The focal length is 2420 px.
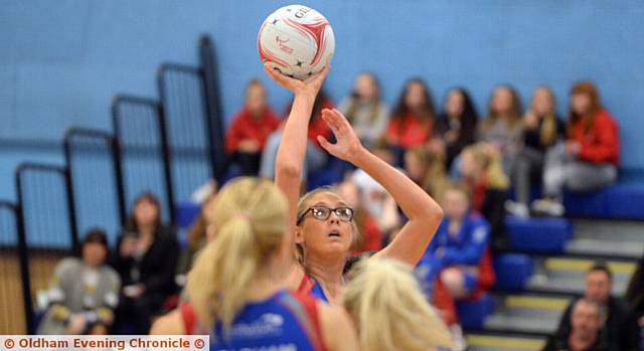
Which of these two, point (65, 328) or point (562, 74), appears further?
point (562, 74)

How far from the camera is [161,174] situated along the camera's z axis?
22906mm

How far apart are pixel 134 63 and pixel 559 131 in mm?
5385

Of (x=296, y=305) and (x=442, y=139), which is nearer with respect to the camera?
(x=296, y=305)

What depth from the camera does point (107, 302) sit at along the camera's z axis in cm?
1737

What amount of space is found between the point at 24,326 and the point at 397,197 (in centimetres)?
1033

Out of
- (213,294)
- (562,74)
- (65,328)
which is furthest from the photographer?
(562,74)

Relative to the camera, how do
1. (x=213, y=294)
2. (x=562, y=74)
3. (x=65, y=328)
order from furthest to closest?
(x=562, y=74) → (x=65, y=328) → (x=213, y=294)

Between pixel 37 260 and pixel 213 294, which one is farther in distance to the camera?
pixel 37 260

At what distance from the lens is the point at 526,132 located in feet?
62.6

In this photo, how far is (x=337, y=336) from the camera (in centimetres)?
590

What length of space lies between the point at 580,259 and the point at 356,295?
40.7 ft

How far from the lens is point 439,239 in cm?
1766

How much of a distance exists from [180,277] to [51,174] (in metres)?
5.18

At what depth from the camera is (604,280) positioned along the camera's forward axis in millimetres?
15359

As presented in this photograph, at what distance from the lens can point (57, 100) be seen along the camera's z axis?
23609 millimetres

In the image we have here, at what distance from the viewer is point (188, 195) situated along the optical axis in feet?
74.5

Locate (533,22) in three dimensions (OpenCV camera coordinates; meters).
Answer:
(1.79, -1.29, 20.42)

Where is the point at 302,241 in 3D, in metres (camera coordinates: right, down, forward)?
(-0.07, 0.22, 8.07)

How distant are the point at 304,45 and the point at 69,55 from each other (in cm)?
1522

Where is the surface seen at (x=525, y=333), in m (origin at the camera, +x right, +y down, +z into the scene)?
(1.46, 1.13, 17.36)

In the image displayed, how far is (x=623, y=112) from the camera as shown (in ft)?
65.0

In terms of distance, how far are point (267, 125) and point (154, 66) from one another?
85.4 inches
